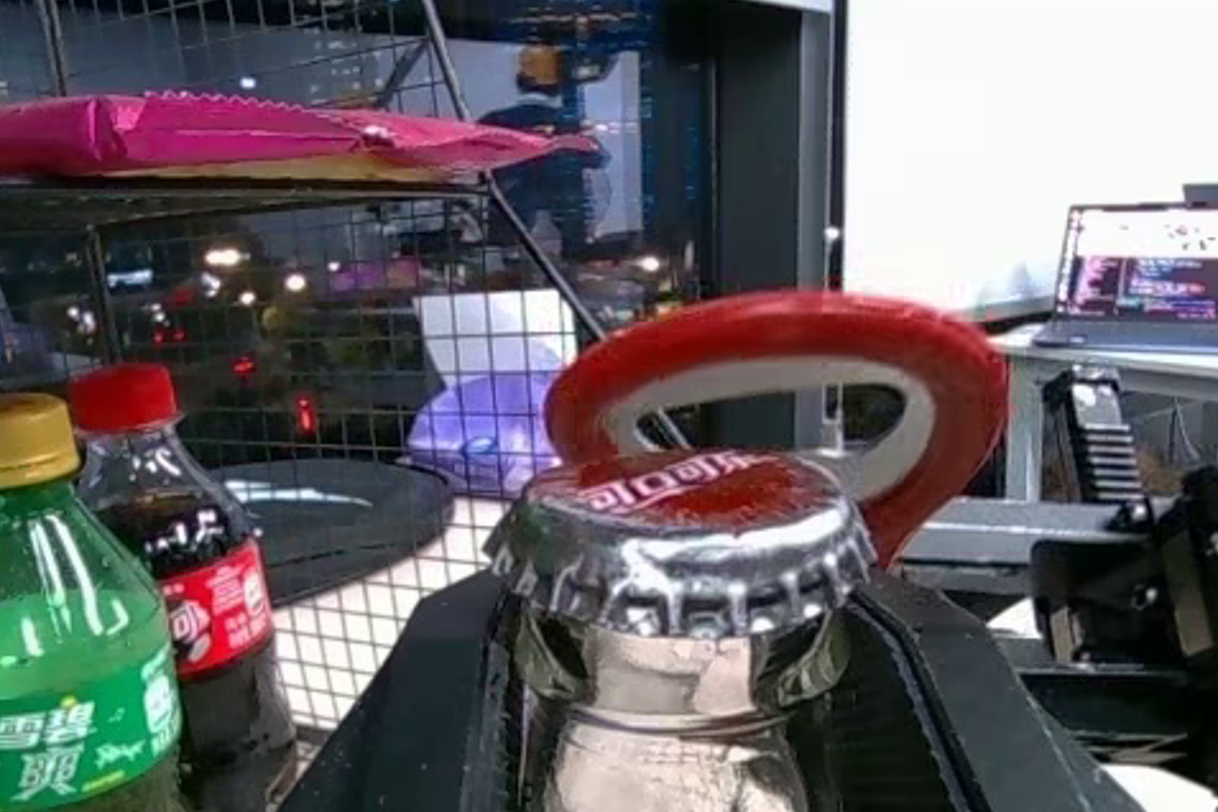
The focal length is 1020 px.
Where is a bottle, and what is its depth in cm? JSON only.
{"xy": [42, 660], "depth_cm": 24.2}
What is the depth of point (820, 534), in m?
0.071
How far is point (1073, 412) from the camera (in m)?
0.230
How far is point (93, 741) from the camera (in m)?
0.250
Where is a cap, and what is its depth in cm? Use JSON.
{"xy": [716, 540], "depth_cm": 6.9}
